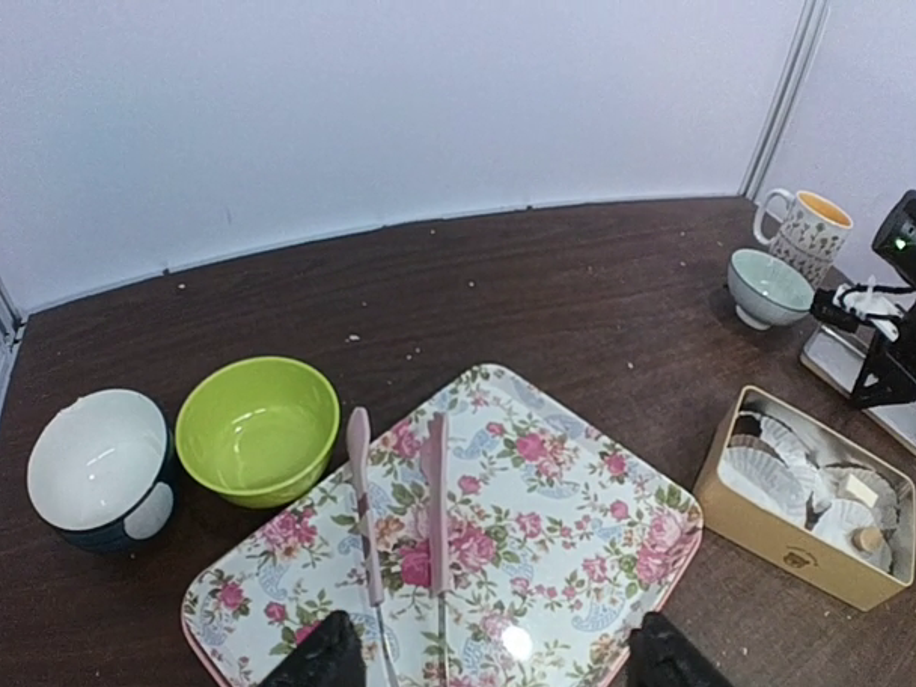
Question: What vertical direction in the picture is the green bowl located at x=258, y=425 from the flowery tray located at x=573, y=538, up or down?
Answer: Up

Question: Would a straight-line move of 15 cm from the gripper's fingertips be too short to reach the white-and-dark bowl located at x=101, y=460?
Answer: Yes

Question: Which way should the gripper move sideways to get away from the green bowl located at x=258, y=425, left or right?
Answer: Right

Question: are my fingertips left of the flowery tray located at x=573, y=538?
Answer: Yes

